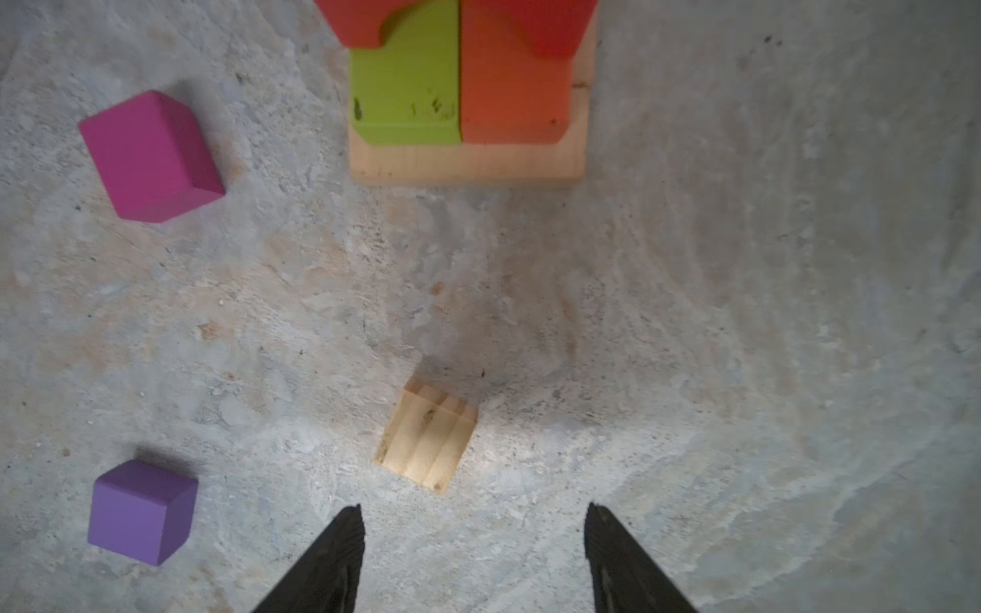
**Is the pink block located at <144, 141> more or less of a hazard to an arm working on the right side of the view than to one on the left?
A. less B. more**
A

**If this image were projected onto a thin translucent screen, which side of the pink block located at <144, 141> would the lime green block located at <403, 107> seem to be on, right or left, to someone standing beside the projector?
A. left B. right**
B

